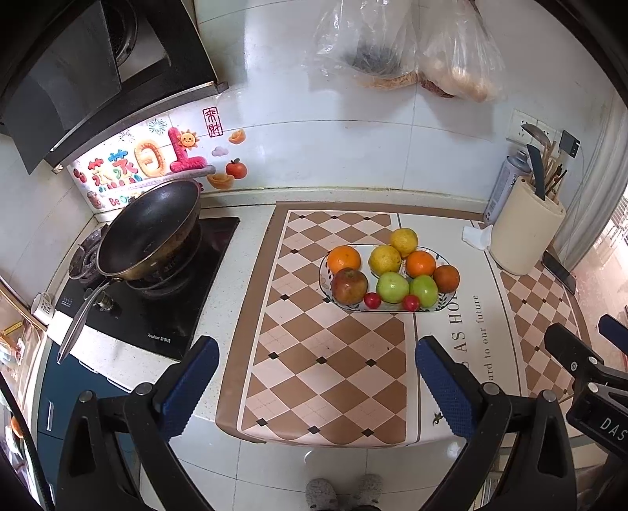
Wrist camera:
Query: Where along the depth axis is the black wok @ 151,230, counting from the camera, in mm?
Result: Roughly 537mm.
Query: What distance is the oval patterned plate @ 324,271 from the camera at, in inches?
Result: Roughly 18.6in.
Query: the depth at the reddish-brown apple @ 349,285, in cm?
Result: Roughly 40.2cm.
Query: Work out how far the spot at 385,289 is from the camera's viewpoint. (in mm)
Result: Roughly 407mm.
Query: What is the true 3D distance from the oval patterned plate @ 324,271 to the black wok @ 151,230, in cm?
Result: Roughly 47.8cm.
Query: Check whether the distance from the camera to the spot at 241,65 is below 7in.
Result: No.
